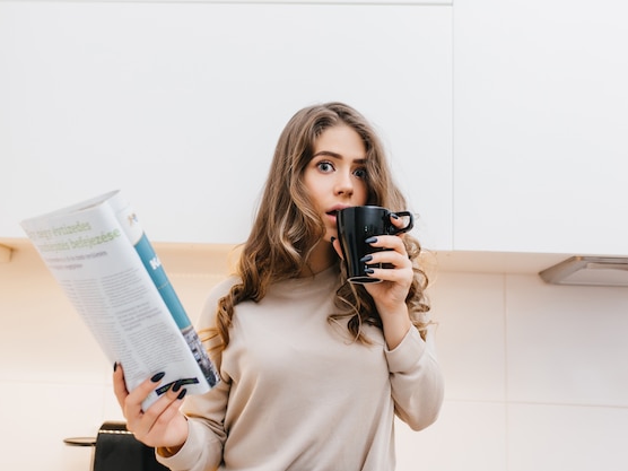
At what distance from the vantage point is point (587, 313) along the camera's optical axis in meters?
1.40

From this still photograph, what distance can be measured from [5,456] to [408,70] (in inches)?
46.8

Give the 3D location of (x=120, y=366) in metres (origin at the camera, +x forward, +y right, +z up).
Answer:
(0.73, -0.22, -0.15)

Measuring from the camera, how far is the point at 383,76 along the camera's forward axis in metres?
1.18

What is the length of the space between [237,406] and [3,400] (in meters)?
0.74

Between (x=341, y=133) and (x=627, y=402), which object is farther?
(x=627, y=402)

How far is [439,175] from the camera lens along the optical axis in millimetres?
1138

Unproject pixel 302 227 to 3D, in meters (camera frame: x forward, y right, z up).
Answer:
(1.01, -0.02, 0.01)

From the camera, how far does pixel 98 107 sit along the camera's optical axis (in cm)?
120

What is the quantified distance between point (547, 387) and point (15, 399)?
3.85ft

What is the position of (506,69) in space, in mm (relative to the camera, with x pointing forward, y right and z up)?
(1160, 352, 303)

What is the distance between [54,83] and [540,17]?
923 millimetres

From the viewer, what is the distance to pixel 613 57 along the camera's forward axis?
115 cm

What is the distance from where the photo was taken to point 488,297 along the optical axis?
141 cm

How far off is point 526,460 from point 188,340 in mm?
938

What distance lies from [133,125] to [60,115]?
0.15m

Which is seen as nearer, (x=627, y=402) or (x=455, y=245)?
(x=455, y=245)

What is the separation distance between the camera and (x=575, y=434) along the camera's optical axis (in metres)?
1.34

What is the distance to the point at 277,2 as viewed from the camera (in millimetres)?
1212

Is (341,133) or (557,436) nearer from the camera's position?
(341,133)

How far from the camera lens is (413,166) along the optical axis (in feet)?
3.75
